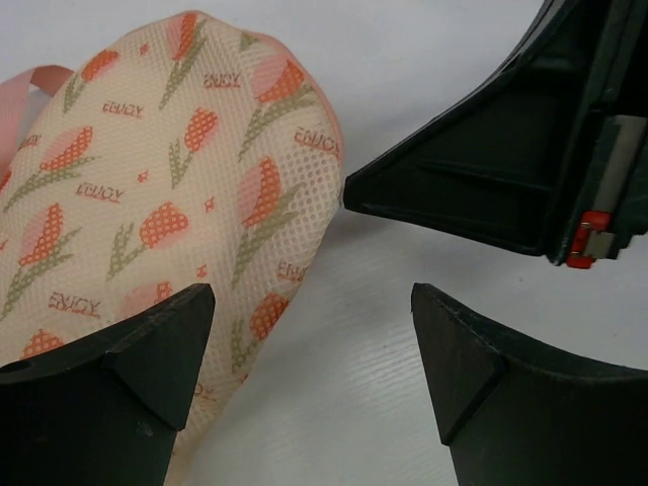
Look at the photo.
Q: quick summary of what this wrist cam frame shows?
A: A cream fabric item printed with tulips and pink trim lies on a pale surface, with black gripper fingers at the bottom and another black device at the upper right.
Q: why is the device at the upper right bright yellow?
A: It isn't yellow, it's mostly black with a small red part.
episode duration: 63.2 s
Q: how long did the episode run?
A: The episode ran for 63.2 s.
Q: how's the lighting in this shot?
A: Rather dim and flat
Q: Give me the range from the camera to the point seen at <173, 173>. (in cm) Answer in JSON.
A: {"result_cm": 18.7}
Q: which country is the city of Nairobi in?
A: Nairobi is in Kenya.
